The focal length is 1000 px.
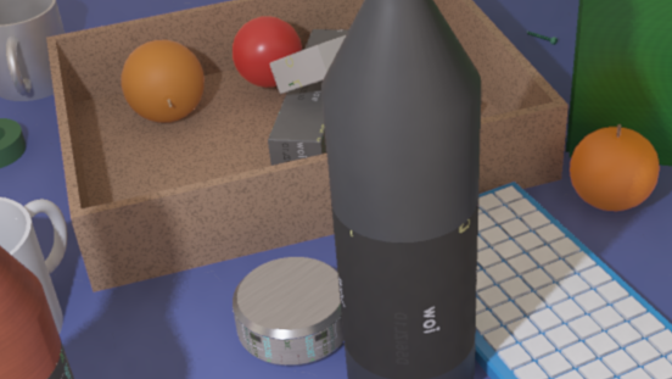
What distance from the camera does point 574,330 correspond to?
0.696m

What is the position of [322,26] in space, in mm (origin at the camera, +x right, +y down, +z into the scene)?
(-15, -168, 1044)

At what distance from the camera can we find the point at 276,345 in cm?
69.2

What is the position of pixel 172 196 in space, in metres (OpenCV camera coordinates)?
(-0.124, 0.005, 0.755)

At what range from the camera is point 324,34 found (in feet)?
3.316

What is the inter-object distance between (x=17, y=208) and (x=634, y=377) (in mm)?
445

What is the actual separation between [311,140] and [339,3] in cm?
22.9

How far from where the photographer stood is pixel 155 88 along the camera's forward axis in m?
0.919

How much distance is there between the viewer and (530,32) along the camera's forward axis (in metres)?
1.054

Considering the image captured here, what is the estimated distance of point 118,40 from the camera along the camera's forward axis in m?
0.988

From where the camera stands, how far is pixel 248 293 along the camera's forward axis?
0.720m

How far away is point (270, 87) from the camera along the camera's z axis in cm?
100.9
